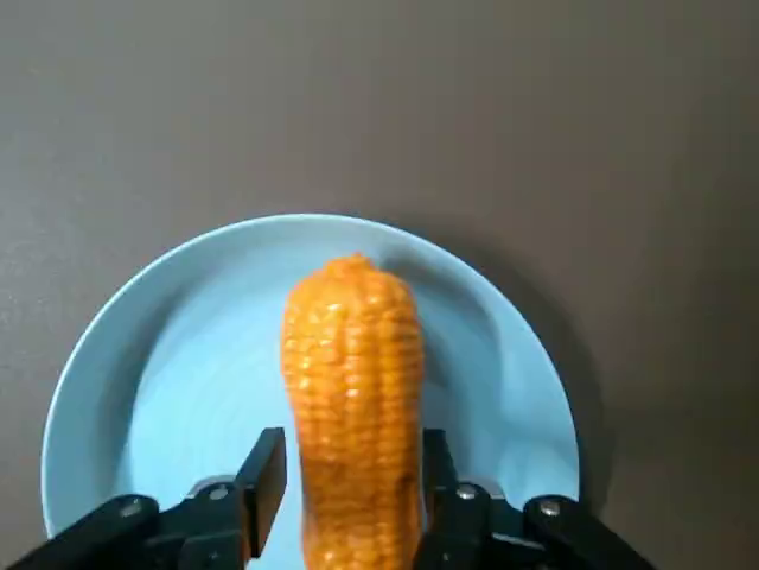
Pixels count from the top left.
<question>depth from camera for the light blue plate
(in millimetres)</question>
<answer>168</answer>
